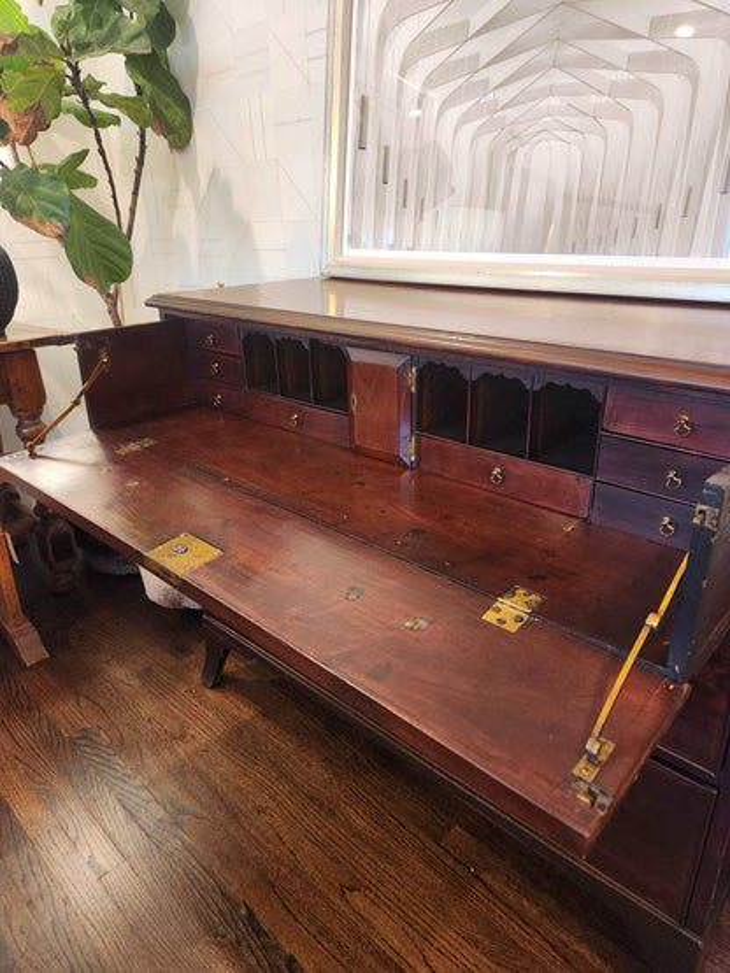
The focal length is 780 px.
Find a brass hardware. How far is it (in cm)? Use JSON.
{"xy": [597, 737], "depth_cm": 79.9}
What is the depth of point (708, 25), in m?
1.219
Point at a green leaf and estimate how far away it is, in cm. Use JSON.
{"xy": [97, 248], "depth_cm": 192.9}
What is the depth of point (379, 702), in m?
0.851
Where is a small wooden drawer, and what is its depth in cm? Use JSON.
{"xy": [506, 475], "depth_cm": 119.7}
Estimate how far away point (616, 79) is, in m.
1.307
